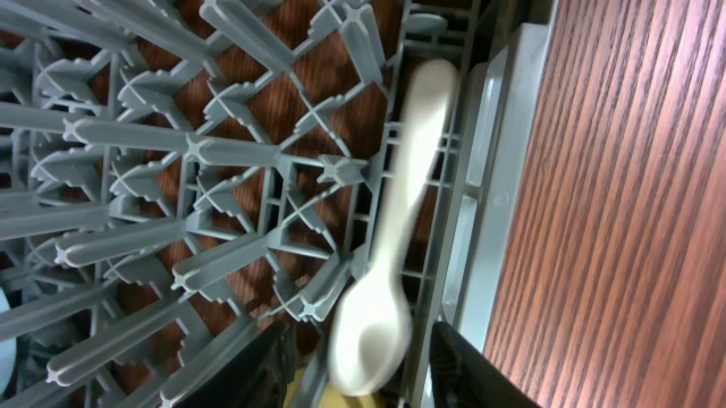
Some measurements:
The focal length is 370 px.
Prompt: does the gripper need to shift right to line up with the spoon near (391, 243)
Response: yes

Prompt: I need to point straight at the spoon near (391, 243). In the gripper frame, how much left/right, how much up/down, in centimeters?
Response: 1.7 centimeters to the right, 3.3 centimeters down

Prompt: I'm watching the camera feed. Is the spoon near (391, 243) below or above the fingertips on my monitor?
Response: above

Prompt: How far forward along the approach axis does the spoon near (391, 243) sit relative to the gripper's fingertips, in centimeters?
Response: 10.4 centimeters

